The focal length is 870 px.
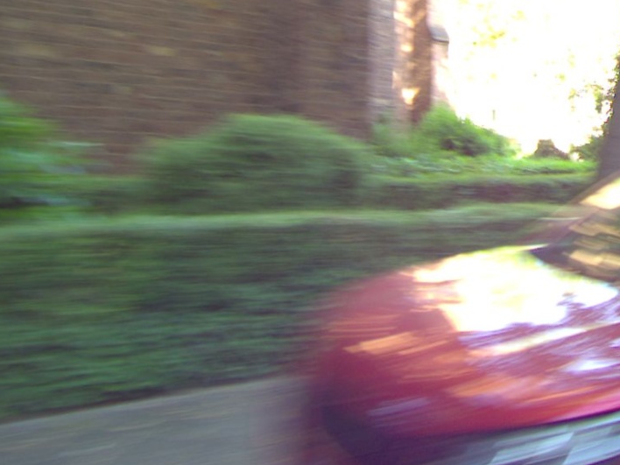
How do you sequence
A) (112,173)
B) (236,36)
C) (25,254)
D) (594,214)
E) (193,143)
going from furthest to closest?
1. (236,36)
2. (112,173)
3. (193,143)
4. (25,254)
5. (594,214)

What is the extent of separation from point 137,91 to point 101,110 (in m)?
0.57

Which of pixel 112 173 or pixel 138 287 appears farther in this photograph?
pixel 112 173

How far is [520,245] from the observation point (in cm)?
369

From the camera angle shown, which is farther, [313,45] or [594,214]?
[313,45]

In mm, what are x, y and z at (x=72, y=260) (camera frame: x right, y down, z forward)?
(-1278, 139, 5296)

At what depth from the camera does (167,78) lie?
43.3 feet

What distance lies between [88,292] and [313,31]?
325 inches

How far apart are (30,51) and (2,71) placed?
423 millimetres

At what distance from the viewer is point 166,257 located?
5250mm

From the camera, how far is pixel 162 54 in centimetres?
1314

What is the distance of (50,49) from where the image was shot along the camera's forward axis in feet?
40.8

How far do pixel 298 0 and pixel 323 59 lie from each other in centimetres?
90

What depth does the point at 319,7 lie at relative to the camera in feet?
42.2

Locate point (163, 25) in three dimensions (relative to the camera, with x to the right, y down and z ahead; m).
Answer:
(-2.03, -2.88, 13.08)

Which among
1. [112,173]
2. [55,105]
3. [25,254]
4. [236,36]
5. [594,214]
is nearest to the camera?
[594,214]

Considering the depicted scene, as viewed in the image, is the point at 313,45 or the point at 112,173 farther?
the point at 313,45

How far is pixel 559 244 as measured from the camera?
348cm

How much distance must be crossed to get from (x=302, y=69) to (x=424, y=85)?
13691 millimetres

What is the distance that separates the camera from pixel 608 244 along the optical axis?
129 inches

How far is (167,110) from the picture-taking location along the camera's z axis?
13197 millimetres

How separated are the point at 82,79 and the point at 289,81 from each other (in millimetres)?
2763

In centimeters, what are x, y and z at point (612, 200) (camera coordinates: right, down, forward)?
(125, -12, 346)
